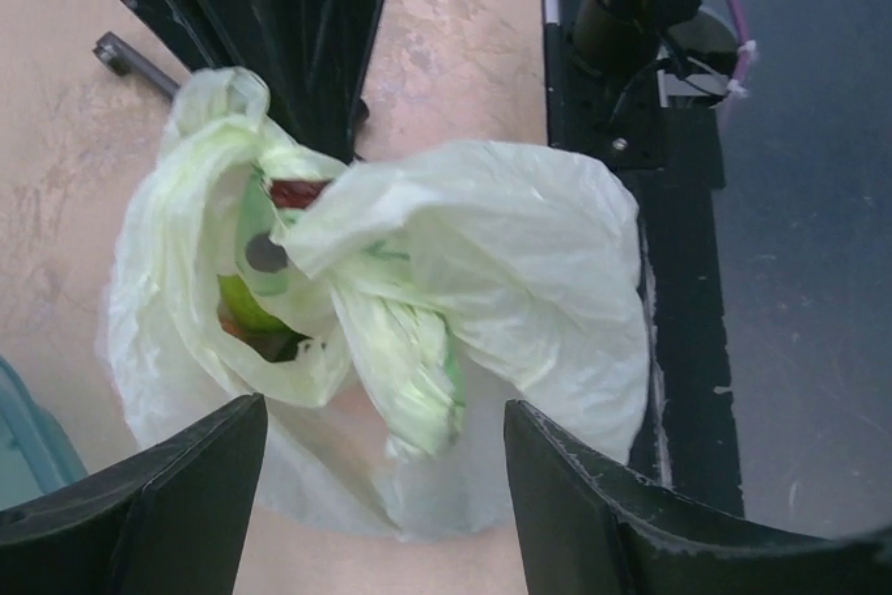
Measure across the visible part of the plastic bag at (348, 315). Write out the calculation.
Actual size ≈ 16.2 cm
Endpoints: (117, 256), (645, 391)
Apparent size = √((645 − 117)² + (391 − 256)²) = 545 px
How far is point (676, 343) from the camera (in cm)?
37.4
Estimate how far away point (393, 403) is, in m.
0.14
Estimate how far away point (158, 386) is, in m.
0.19
